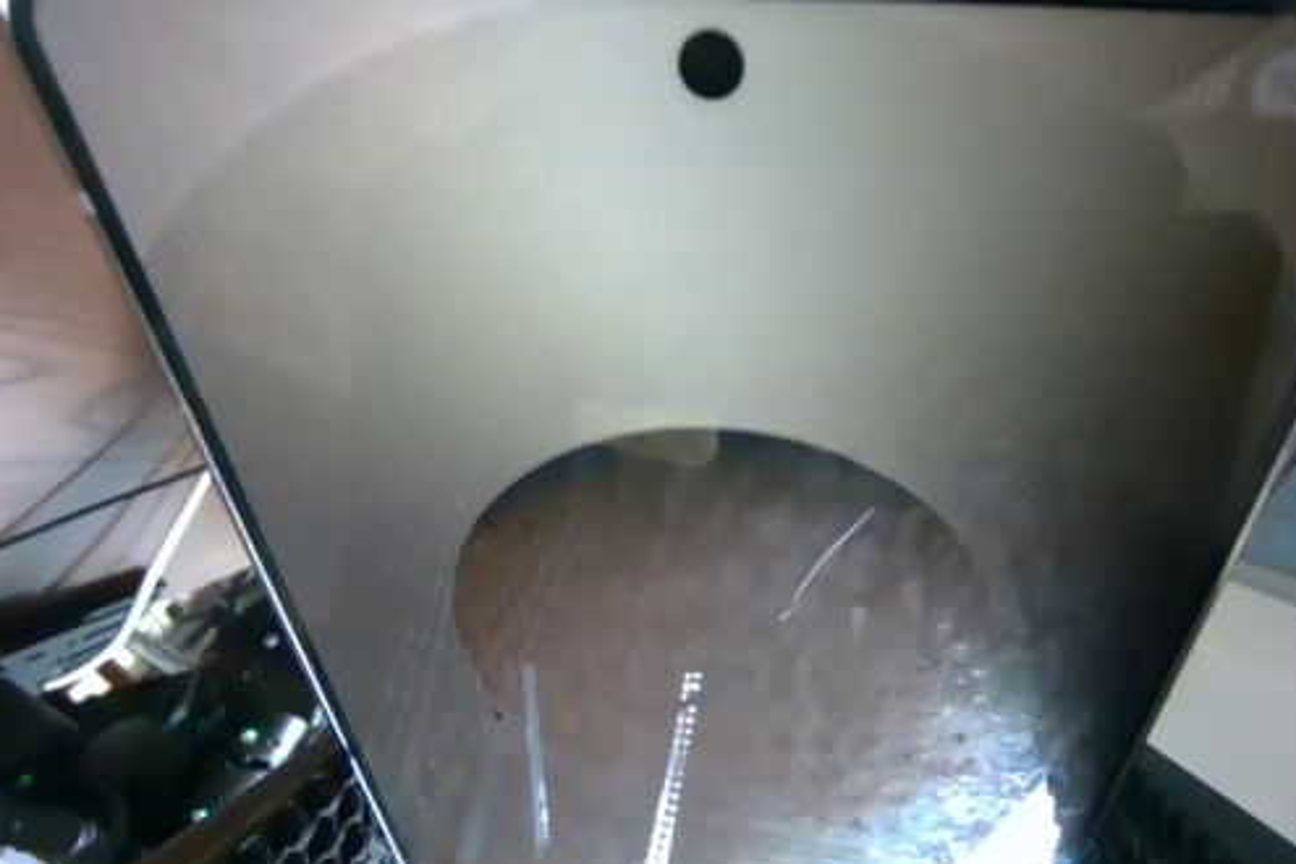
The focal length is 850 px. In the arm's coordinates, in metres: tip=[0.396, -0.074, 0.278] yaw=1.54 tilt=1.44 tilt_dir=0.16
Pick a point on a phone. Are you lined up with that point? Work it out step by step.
Phone: pixel (744, 336)
Going straight down, the gripper lands at: (746, 773)
Error right in the picture ≈ 0.040 m
Error up in the picture ≈ 0.020 m
Picture right, in the arm's axes = (cos(yaw), sin(yaw)) = (cos(1.54), sin(1.54)) = (0.031, 1.000)
Picture up, in the arm's axes = (-sin(yaw), cos(yaw)) = (-1.000, 0.031)
Move = error right × picture right + error up × picture up = 0.040 × (0.031, 1.000) + 0.020 × (-1.000, 0.031) = (-0.019, 0.041) m
Goal = tip + move = (0.396, -0.074) + (-0.019, 0.041) = (0.377, -0.033) m
Length of the move = √((-0.019)² + 0.041²) = 0.045 m
Lined up (within 0.02 m)? 0.045 ≥ 0.02, so no
